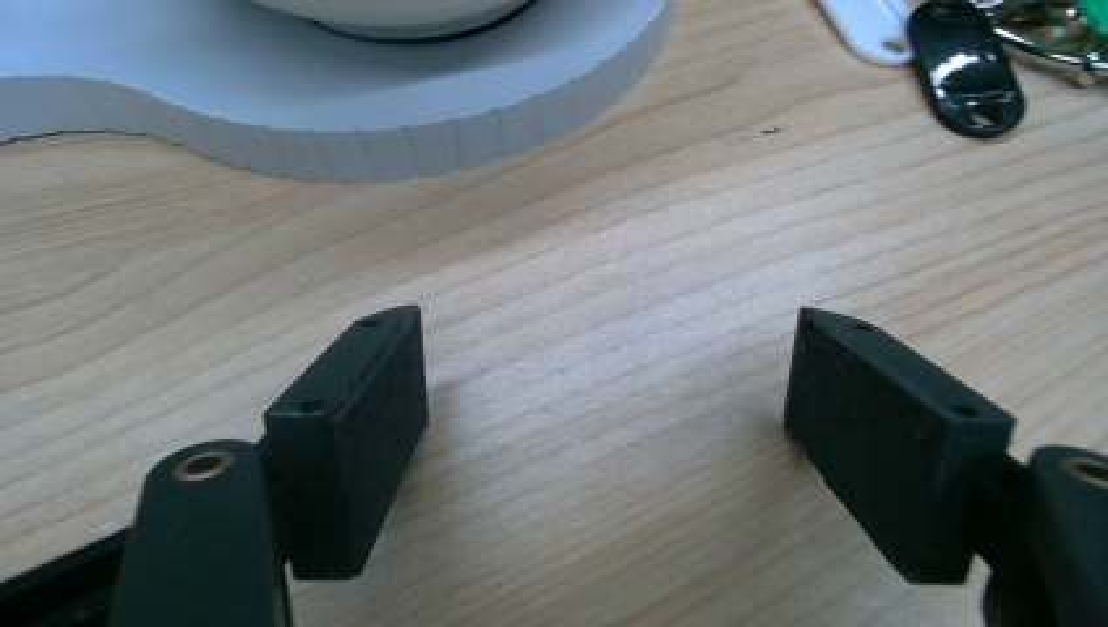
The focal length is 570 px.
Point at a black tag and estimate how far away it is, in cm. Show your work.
Pixel: (965, 82)
Edge pixels: (923, 86), (1003, 52)
Apparent span = √((1003 − 923)² + (86 − 52)²) = 87 px
Actual span ≈ 2.4 cm
Depth = focal length × actual span ÷ apparent span = 570 × 2.4 ÷ 87 = 15.7 cm
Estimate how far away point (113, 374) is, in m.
0.108
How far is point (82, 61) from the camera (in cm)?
13.2
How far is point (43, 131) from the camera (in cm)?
13.7
